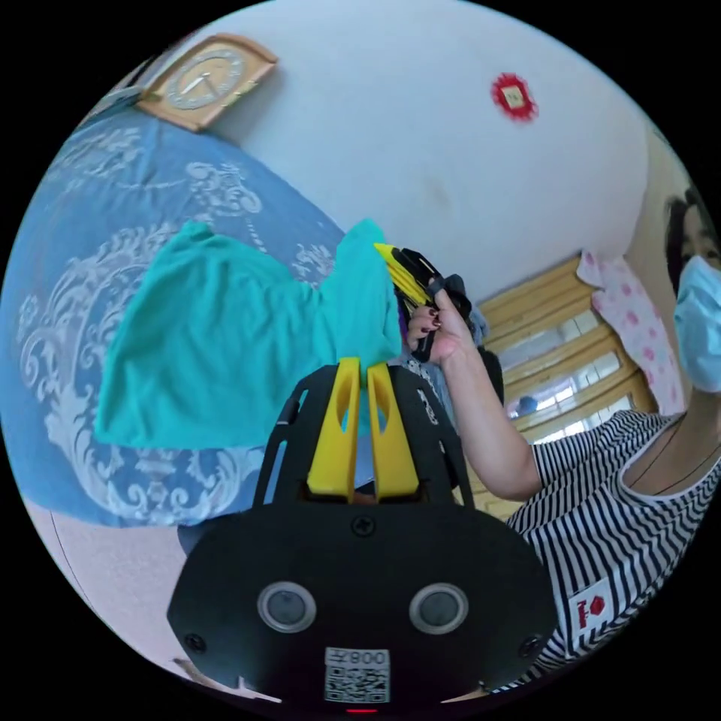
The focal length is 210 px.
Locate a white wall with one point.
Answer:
(420, 136)

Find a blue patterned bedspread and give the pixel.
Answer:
(91, 226)

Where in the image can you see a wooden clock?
[207,74]

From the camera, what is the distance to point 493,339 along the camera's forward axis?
2.280 m

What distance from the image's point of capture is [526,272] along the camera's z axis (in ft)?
6.537

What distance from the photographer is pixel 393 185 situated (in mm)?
1071

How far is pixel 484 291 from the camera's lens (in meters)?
2.286

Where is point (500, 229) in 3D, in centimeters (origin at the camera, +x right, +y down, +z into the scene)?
(125.9, -125.0, 144.1)

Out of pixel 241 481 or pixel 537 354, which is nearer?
pixel 241 481

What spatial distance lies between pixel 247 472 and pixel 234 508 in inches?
2.83

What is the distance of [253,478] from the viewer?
332mm

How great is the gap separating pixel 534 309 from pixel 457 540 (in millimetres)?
2946

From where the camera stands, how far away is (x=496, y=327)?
227.6 centimetres

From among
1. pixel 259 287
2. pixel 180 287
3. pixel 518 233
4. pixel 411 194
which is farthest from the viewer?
pixel 518 233

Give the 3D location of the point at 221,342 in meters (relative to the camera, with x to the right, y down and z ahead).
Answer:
(-0.278, -0.045, 0.357)

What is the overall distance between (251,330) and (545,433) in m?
2.818

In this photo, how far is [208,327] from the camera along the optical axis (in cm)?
33.7

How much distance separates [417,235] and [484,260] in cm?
87.6

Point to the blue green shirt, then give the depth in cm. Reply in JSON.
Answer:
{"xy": [226, 345], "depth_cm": 36.7}

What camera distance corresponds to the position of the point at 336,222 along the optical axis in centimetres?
126.2

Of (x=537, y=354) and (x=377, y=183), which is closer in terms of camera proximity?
(x=377, y=183)
